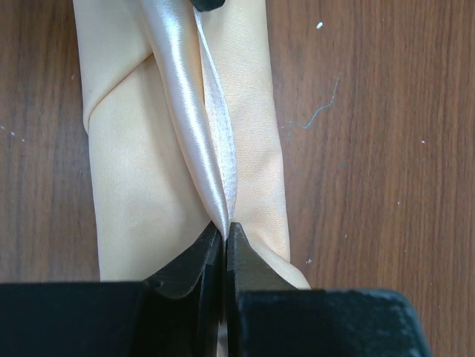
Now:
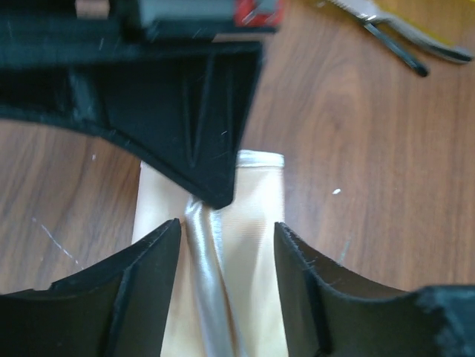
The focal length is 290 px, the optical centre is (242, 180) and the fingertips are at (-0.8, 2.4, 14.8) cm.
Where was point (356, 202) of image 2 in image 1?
[342, 37]
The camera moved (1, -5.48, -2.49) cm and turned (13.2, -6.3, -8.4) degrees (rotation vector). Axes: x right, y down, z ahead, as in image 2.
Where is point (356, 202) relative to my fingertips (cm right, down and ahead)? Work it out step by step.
Same point in image 1: (342, 37)
Lens distortion: small
Corrected for the turn = (342, 37) rotated by (-13.2, 6.3, 8.4) degrees = (385, 125)
Disparity in y = 125 − 202 = -77 px
Pixels from centre = 125 − 180 = -55 px
Depth = (focal length × move down − pixels from centre × move ahead) ÷ disparity = (290 × (-5.48) − (-55) × (-2.49)) ÷ (-77) = (-1589.2 − 136.95) ÷ (-77) = -1726.15 ÷ (-77) = 22.4 cm
Right of the camera = (x − centre x) × depth ÷ focal length = (356 − 242) × 22.4 ÷ 290 = 8.8 cm
Down from the camera = (y − centre y) × depth ÷ focal length = (202 − 180) × 22.4 ÷ 290 = 1.7 cm
From the fingertips = (right, down, depth) − fingertips = (8.8, 1.7, 22.4) − (-0.8, 2.4, 14.8) = (9.6, -0.7, 7.6) cm
Between the fingers? no
